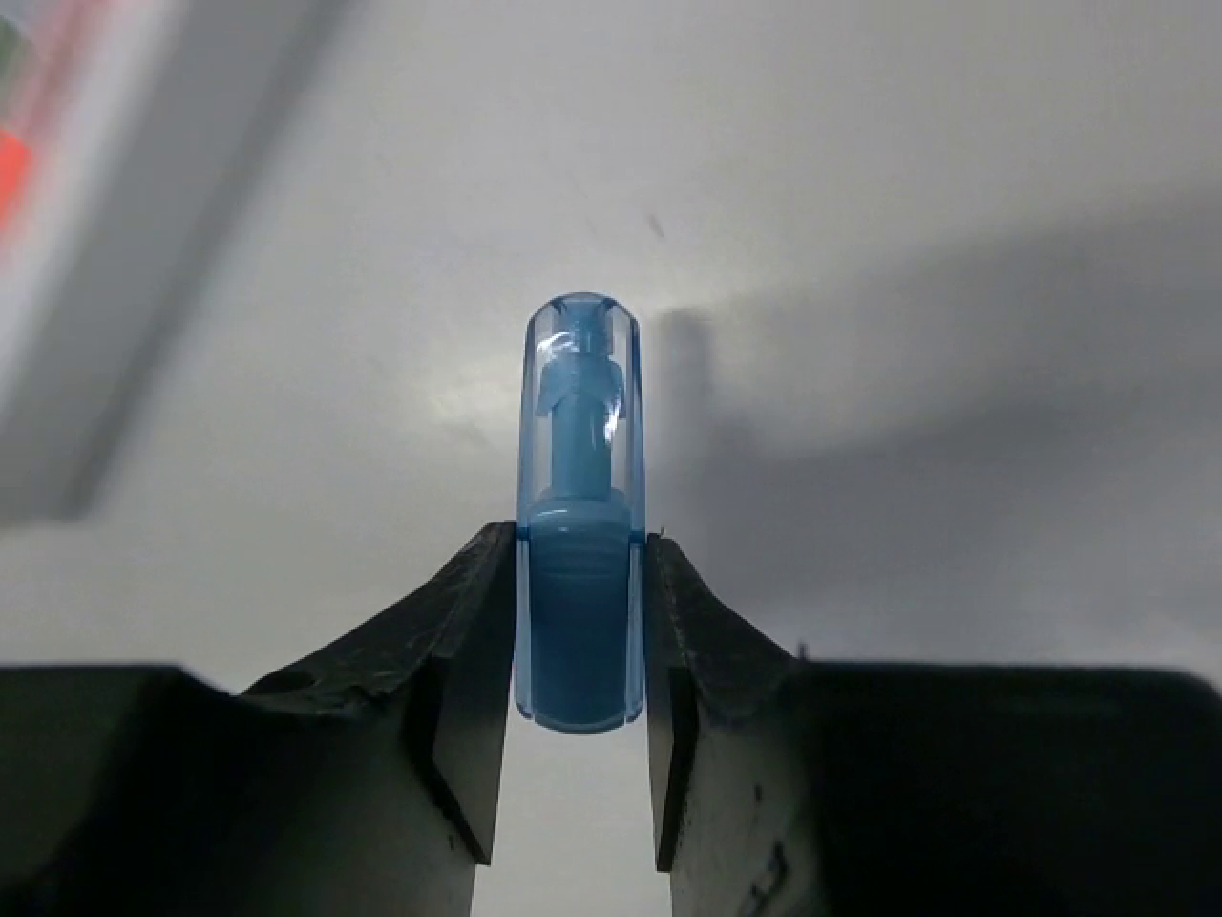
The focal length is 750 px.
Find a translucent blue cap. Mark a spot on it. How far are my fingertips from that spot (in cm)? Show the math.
Where the fingertips would meet: at (580, 549), depth ≈ 14.9 cm
Translucent blue cap: at (579, 658), depth ≈ 13.7 cm
Ahead = object depth - fingertip depth = 13.7 - 14.9 = -1.2 cm
Right of the fingertips ≈ 0.0 cm
Down from the fingertips ≈ 1.9 cm
Straight-line distance = sqrt(ahead^2 + right^2 + down^2) = sqrt((-1.2)^2 + 0.0^2 + 1.9^2) = 2.2 cm
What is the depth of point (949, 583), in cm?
18.5
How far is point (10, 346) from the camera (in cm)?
24.3
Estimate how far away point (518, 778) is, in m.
0.223
